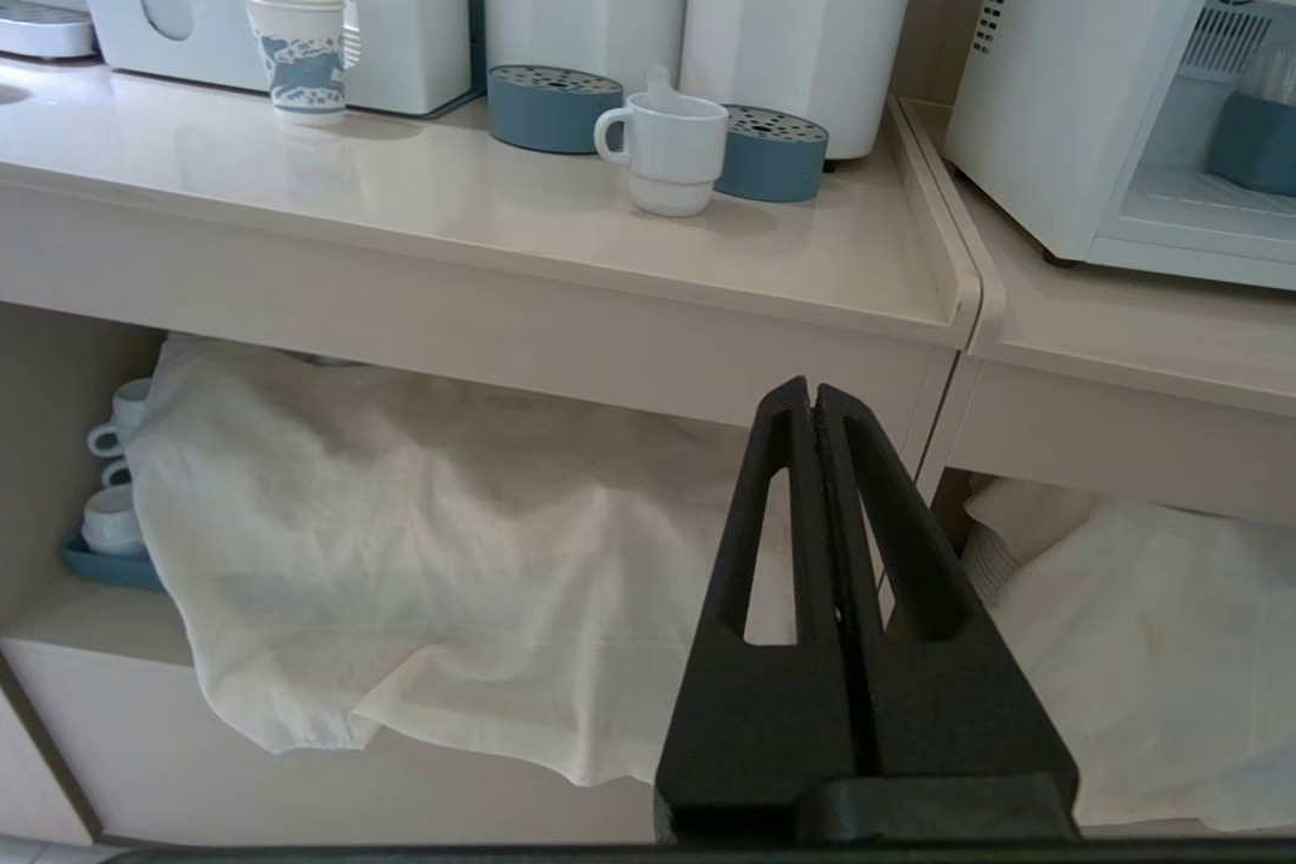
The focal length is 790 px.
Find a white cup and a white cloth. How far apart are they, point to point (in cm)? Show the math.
White cup: at (112, 529), depth ≈ 80.4 cm
White cloth: at (432, 538), depth ≈ 75.7 cm
Difference across the image ≈ 35.0 cm
Depth difference = 80.4 − 75.7 = 4.7 cm
Total distance = √(difference across the image² + depth difference²) = √(35.0² + 4.7²) = 35.3 cm
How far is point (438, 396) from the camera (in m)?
0.81
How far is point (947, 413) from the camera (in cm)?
53.1
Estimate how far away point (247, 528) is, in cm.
76.8
